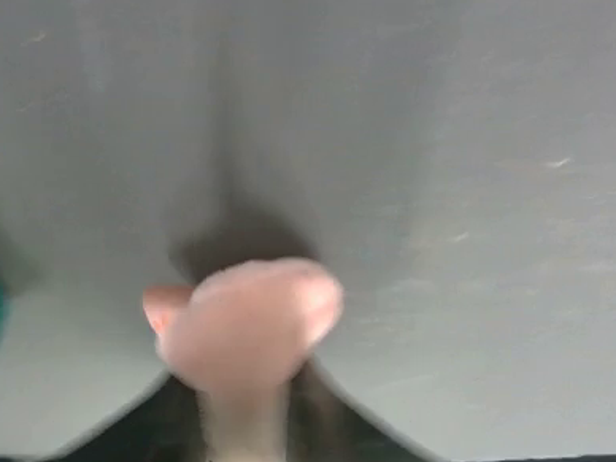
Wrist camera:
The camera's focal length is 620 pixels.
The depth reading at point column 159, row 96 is 10.3 cm.
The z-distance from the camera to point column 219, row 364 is 12.0 cm.
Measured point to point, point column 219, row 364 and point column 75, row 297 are 3.6 cm apart.
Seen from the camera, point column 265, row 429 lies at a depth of 12.7 cm.
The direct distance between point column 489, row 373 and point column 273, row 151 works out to 8.9 cm.
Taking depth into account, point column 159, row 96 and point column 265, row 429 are 7.0 cm apart.
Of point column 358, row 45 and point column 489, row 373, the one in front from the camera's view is point column 358, row 45.
